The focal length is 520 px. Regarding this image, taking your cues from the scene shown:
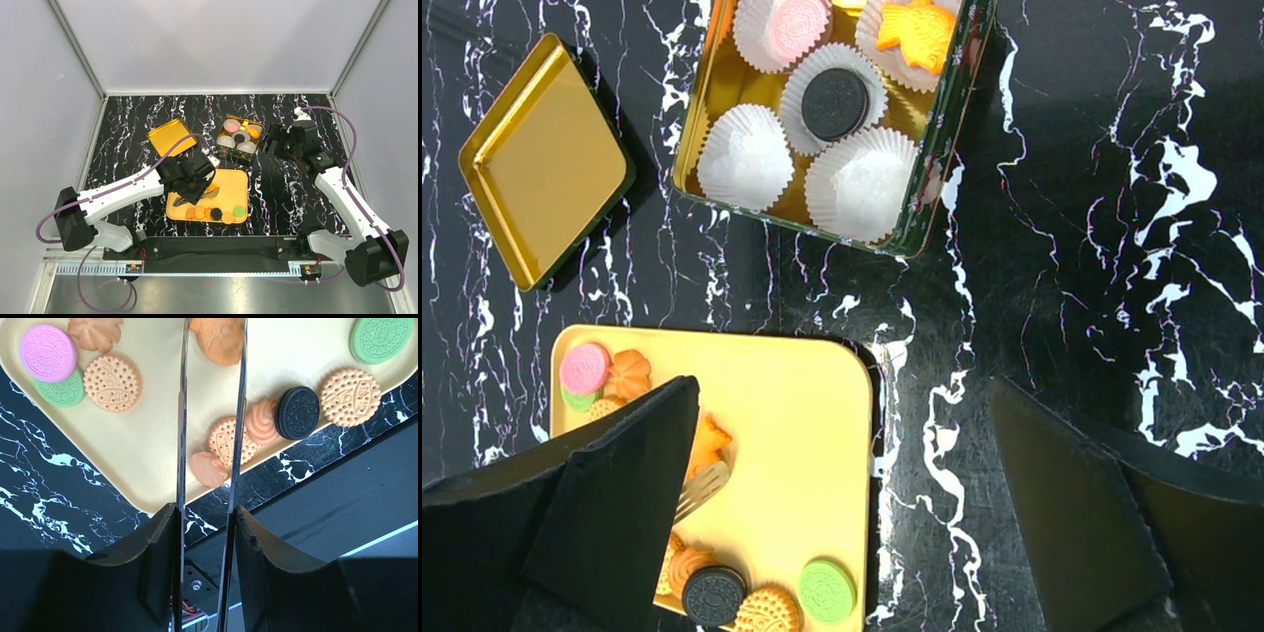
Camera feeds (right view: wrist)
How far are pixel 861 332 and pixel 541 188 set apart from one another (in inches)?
13.81

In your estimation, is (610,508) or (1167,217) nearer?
(610,508)

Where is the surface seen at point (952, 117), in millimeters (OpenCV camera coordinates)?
(60, -118, 297)

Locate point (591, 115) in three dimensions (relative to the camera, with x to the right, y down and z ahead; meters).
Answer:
(-0.227, -0.182, 0.450)

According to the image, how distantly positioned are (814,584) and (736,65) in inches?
14.27

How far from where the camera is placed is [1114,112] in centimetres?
28.5

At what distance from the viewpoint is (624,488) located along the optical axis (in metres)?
0.10

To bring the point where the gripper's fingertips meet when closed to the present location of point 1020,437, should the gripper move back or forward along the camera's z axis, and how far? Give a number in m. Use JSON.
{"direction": "back", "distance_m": 0.024}

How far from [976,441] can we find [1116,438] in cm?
23.2

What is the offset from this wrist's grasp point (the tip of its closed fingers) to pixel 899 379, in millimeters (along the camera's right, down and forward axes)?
(35, 19, 190)

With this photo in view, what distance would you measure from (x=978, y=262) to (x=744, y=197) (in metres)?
0.16

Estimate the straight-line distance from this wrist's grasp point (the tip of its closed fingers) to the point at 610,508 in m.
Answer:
0.07

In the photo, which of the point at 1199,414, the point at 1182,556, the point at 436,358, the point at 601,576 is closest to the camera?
the point at 1182,556

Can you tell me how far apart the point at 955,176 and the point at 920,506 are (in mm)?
212

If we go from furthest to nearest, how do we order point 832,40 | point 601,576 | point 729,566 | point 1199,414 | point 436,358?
point 436,358
point 729,566
point 832,40
point 1199,414
point 601,576

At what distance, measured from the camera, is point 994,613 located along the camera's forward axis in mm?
315

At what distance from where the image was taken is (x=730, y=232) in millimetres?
393

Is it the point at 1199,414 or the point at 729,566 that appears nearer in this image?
the point at 1199,414

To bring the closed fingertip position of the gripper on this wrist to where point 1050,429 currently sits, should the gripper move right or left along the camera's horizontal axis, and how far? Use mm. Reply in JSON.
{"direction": "right", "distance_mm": 44}

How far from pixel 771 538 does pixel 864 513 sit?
0.09m

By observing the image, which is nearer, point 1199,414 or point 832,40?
point 1199,414

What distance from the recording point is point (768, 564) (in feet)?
1.25

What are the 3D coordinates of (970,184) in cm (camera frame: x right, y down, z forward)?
(7.5, -8.6, 31.9)

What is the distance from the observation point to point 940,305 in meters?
0.33

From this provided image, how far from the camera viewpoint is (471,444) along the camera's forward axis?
532 millimetres

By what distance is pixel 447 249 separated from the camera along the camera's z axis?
54.5 cm

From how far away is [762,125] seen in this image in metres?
0.35
